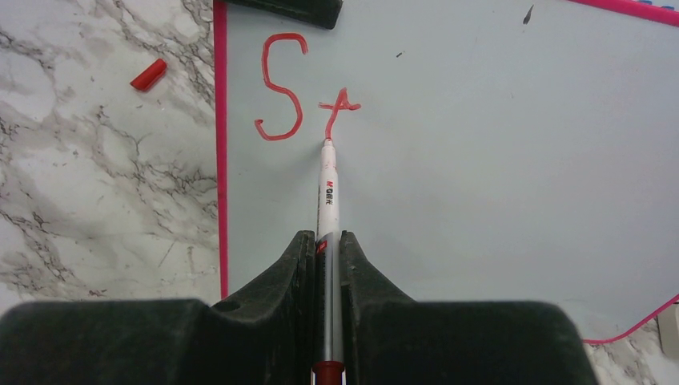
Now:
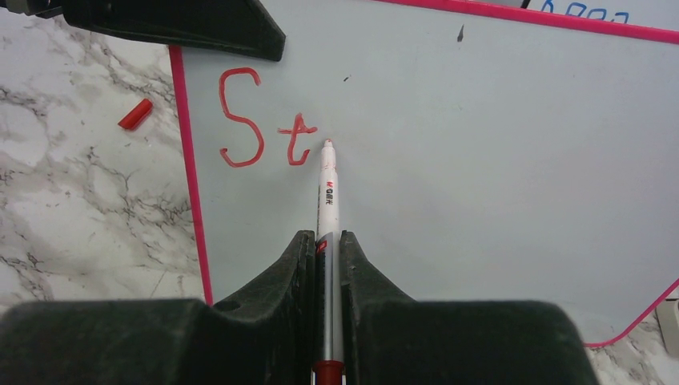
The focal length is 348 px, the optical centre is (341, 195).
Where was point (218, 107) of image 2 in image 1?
[258, 74]
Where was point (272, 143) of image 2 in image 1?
[311, 117]
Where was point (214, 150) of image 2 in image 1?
[249, 120]
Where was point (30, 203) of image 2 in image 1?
[35, 160]
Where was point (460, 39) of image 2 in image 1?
[526, 21]
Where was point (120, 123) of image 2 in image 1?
[132, 83]
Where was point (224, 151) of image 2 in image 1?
[259, 122]
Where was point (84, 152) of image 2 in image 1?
[93, 111]
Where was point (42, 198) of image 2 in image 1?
[49, 156]
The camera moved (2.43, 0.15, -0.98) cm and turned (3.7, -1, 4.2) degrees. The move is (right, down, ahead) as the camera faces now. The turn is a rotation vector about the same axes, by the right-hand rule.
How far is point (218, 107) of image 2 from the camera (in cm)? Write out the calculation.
Match in image 1: (258, 74)
Lens distortion: small
Without the rotation = (258, 74) rotated by (-3.7, 1, -4.2) degrees = (258, 105)
Shift in x = 258 − 218 = 40 px
Pixels from centre = 258 − 341 = -83 px
Depth = (focal length × move right − pixels from centre × move ahead) ÷ shift = (348 × 2.43 − (-83) × (-0.98)) ÷ 40 = (845.64 − 81.34) ÷ 40 = 764.3 ÷ 40 = 19.1 cm
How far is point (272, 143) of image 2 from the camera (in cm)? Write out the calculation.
Match in image 1: (311, 117)
Lens distortion: small
Without the rotation = (311, 117) rotated by (-3.7, 1, -4.2) degrees = (313, 143)
Shift in x = 313 − 272 = 41 px
Pixels from centre = 313 − 341 = -28 px
Depth = (focal length × move right − pixels from centre × move ahead) ÷ shift = (348 × 2.43 − (-28) × (-0.98)) ÷ 41 = (845.64 − 27.44) ÷ 41 = 818.2 ÷ 41 = 20.0 cm
